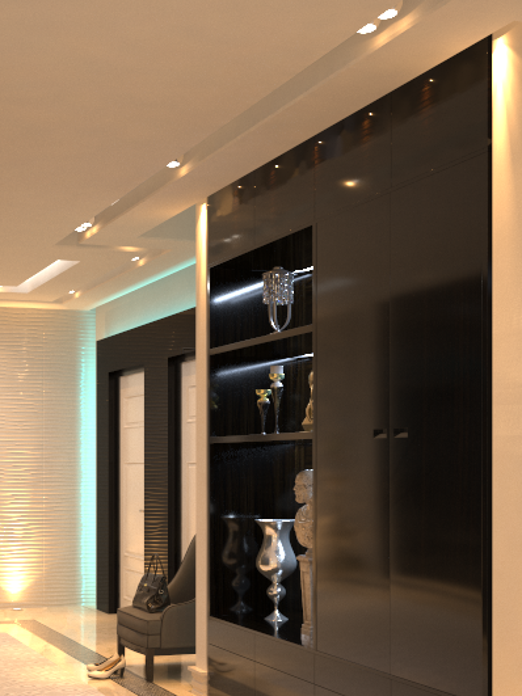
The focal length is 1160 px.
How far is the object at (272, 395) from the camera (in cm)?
593.6
